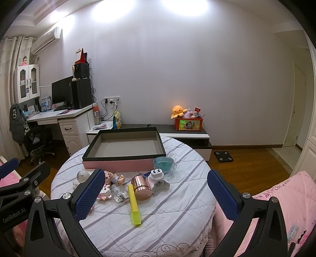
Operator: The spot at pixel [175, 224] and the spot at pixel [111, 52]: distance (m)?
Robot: ~1.78 m
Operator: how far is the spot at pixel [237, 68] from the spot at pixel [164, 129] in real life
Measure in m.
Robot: ~1.41 m
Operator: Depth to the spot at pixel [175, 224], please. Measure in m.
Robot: ~0.21 m
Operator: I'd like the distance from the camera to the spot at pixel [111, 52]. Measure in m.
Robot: ~1.27 m
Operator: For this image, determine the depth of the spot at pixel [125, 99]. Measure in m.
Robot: ~1.54 m
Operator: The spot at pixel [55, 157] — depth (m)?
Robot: ~1.50 m
